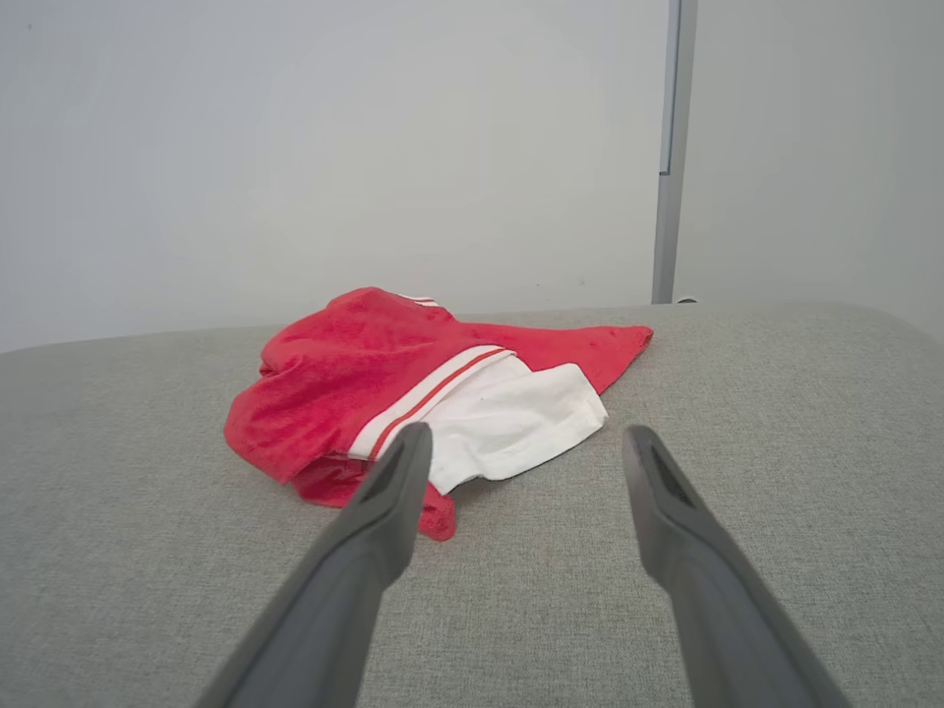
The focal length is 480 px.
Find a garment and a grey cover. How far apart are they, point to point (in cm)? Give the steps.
Garment: pixel (376, 367), depth ≈ 28.4 cm
Grey cover: pixel (100, 544), depth ≈ 27.2 cm
Gap across the image ≈ 18.9 cm
Depth gap = 28.4 − 27.2 = 1.2 cm
Straight-line distance = √(gap across the image² + depth gap²) = √(18.9² + 1.2²) = 18.9 cm
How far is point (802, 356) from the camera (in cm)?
38.5
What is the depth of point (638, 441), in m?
0.10
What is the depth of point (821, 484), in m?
0.27
